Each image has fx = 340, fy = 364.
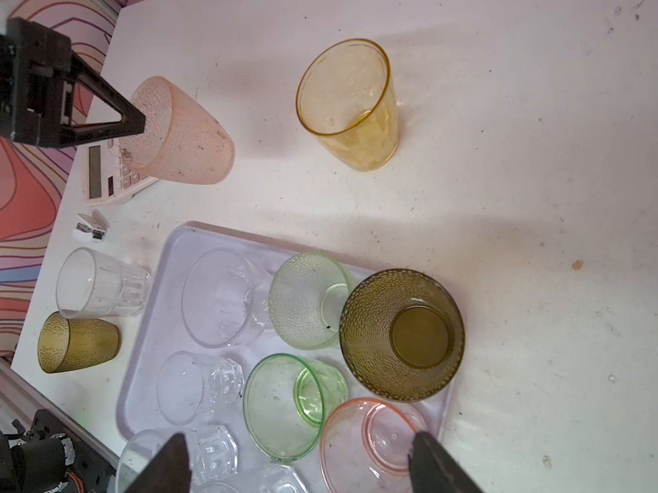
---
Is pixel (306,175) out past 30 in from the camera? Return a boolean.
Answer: False
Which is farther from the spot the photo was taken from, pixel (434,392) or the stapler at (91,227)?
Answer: The stapler at (91,227).
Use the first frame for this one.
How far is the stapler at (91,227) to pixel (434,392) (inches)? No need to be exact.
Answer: Around 22 in.
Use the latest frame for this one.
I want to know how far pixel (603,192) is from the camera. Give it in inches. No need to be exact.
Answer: Around 11 in.
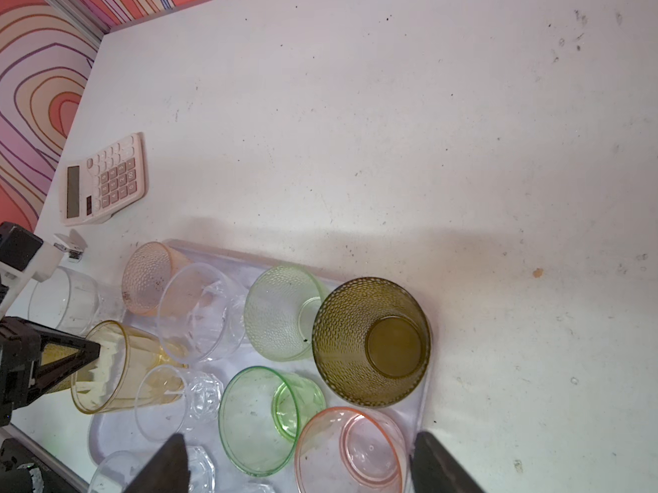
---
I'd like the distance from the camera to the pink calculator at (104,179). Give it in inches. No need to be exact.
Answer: Around 20 in.
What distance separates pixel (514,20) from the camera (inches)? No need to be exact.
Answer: Around 14 in.
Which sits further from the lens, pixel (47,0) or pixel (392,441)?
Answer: Pixel (47,0).
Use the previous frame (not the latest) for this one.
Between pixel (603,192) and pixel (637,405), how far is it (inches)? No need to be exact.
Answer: Around 6 in.
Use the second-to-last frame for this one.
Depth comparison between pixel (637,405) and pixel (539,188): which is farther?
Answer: Pixel (539,188).
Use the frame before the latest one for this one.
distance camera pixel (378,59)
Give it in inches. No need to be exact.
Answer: Around 11 in.
